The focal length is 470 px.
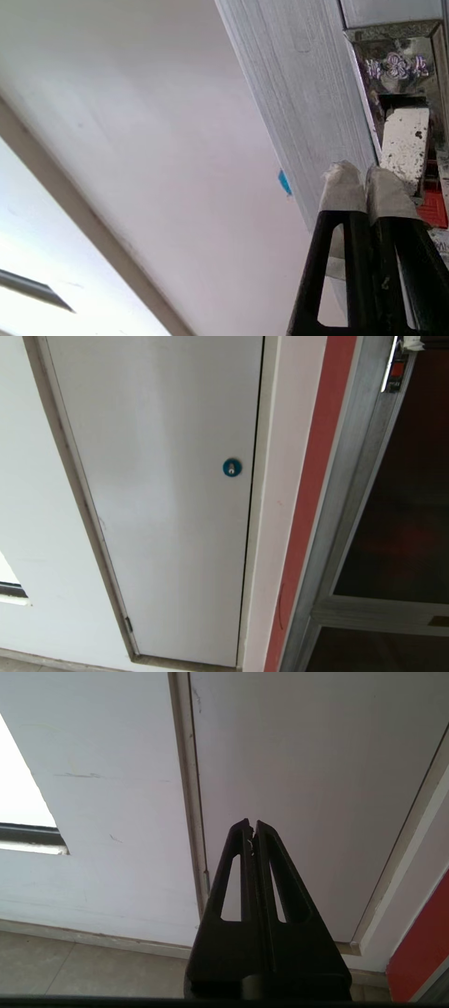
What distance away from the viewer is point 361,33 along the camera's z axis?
0.128m

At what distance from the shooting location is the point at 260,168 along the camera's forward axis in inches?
22.24

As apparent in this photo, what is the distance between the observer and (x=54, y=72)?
673mm

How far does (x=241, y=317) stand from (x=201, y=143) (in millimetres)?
449

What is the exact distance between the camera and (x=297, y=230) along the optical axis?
604mm

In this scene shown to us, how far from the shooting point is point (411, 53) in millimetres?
122

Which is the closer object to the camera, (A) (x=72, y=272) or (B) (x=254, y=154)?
(B) (x=254, y=154)

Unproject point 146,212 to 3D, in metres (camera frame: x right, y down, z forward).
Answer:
(-0.123, 0.074, 0.816)

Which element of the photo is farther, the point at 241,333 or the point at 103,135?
the point at 241,333

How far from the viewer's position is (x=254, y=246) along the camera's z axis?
70.0cm

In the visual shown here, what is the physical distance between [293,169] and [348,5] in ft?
0.235

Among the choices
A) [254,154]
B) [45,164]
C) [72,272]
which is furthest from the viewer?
[72,272]

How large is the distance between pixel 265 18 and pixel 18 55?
0.624 metres

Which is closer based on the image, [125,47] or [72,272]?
[125,47]

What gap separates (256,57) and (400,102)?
0.162 ft

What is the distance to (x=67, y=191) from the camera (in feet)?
2.955

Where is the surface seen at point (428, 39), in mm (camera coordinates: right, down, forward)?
(52, -34, 117)

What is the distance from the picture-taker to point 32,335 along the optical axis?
201.0 centimetres

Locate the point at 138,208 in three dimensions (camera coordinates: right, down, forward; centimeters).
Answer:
(-13.6, 6.7, 82.0)

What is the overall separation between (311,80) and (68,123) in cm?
64.9

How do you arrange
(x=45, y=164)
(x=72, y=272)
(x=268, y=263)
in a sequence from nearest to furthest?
(x=268, y=263)
(x=45, y=164)
(x=72, y=272)

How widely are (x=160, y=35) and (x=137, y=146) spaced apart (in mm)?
209

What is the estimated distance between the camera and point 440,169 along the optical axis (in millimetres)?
138
